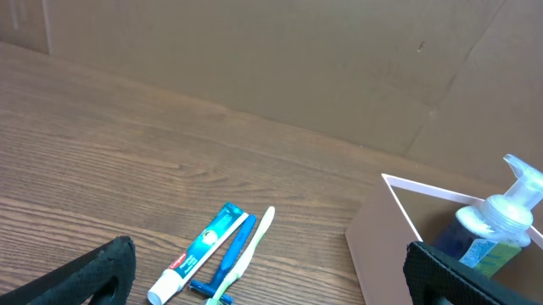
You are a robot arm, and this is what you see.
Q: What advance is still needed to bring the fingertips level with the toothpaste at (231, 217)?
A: About 18.2cm, forward only.
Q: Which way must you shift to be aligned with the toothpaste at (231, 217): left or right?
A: I'm going with left.
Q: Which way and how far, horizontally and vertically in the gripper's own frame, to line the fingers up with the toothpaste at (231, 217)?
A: It's 4.7cm left and 13.3cm down in the gripper's frame.
